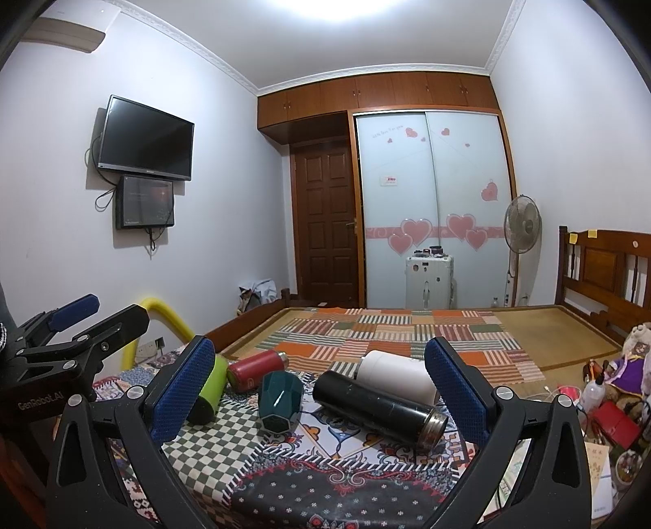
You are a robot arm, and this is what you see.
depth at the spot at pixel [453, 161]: 1.90m
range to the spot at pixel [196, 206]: 1.64m
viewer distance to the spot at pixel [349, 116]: 2.10m
